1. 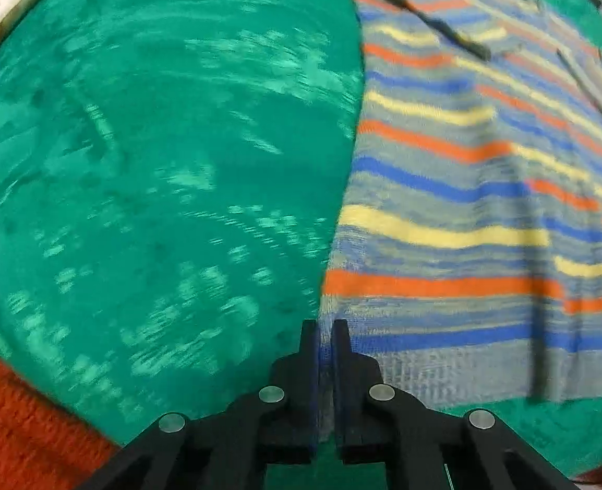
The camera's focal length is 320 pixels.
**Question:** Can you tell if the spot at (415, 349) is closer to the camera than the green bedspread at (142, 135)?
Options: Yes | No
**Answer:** Yes

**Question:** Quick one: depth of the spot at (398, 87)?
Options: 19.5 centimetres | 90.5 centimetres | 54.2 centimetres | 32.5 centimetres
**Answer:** 19.5 centimetres

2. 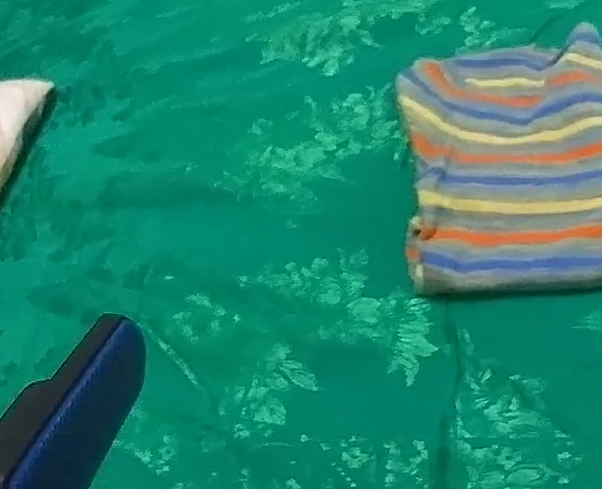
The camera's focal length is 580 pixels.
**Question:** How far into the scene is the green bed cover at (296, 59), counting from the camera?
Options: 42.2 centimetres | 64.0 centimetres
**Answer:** 64.0 centimetres

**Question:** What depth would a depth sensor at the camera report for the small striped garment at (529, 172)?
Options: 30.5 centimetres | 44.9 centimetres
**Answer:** 44.9 centimetres

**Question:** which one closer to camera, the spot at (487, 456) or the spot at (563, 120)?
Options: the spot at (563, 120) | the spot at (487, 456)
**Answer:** the spot at (487, 456)

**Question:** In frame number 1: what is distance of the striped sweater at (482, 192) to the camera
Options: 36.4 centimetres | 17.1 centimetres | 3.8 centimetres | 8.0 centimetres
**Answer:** 17.1 centimetres

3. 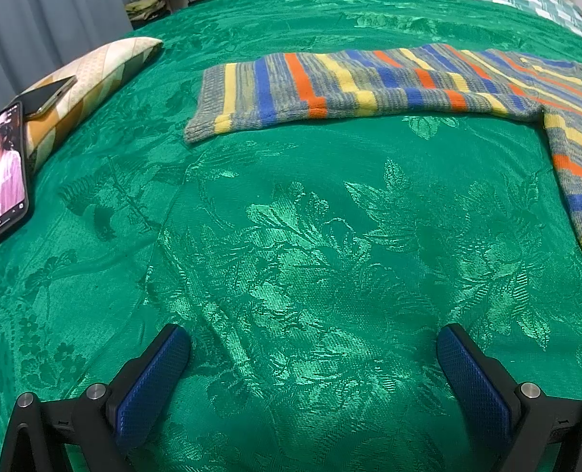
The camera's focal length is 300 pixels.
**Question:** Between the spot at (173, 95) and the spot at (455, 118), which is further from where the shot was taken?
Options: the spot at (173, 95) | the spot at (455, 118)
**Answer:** the spot at (173, 95)

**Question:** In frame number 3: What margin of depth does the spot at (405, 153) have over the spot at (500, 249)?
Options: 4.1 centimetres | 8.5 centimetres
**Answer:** 4.1 centimetres

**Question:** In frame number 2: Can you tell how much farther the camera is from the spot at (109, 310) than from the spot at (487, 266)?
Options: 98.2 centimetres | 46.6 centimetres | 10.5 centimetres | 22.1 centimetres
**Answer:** 10.5 centimetres

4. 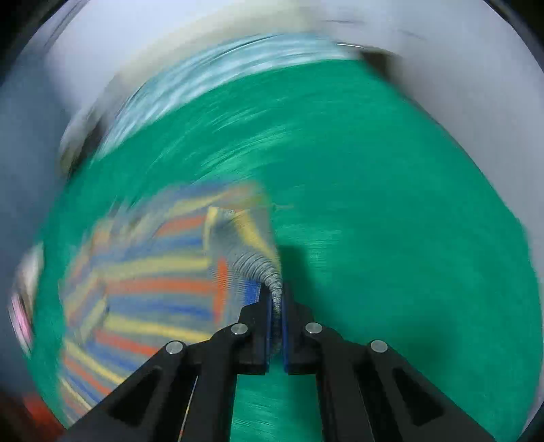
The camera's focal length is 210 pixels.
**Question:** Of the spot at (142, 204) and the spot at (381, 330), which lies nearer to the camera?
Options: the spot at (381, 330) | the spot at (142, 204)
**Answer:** the spot at (381, 330)

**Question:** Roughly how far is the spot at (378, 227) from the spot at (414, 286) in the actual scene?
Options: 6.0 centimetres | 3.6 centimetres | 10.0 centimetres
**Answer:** 6.0 centimetres

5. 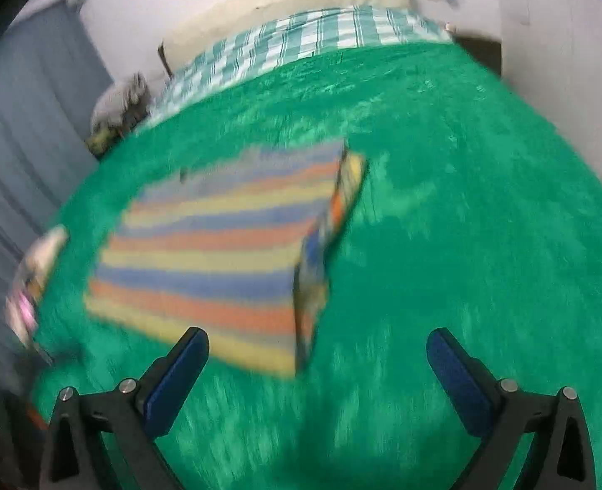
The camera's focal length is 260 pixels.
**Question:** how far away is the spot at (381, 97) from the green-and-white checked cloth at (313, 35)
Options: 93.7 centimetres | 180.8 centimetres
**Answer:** 93.7 centimetres

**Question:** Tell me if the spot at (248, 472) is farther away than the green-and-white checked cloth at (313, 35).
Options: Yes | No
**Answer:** No

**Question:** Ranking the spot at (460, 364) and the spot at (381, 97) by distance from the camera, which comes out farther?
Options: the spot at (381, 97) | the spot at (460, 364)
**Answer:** the spot at (381, 97)

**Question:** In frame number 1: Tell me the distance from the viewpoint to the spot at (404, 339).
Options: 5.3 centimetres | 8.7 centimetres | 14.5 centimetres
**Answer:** 14.5 centimetres

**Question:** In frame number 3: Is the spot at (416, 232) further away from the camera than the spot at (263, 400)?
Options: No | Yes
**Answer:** Yes

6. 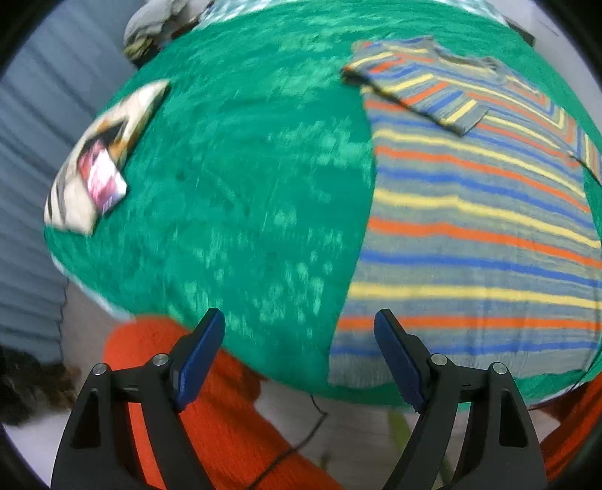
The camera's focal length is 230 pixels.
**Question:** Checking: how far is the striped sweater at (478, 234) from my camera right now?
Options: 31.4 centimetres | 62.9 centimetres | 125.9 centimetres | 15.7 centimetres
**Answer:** 15.7 centimetres

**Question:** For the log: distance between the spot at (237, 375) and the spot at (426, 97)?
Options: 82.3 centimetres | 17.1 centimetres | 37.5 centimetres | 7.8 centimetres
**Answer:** 37.5 centimetres

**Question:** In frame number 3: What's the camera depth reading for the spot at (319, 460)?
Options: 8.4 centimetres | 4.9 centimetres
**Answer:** 8.4 centimetres

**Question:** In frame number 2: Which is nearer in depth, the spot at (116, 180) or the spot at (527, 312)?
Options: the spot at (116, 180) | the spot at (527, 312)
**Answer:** the spot at (527, 312)

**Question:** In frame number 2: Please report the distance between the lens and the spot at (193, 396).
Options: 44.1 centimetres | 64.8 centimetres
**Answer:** 44.1 centimetres

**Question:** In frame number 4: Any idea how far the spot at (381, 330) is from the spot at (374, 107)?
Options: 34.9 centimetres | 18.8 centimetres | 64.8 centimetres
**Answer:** 34.9 centimetres

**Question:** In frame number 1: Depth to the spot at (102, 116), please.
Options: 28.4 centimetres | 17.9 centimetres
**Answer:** 17.9 centimetres

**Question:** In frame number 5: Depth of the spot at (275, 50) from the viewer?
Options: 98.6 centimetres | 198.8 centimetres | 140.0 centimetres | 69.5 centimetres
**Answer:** 98.6 centimetres

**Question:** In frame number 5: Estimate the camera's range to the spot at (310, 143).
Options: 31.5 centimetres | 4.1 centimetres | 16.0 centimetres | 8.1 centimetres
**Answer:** 31.5 centimetres

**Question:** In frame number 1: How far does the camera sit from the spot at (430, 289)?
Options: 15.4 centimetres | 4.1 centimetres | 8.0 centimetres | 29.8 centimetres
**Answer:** 15.4 centimetres

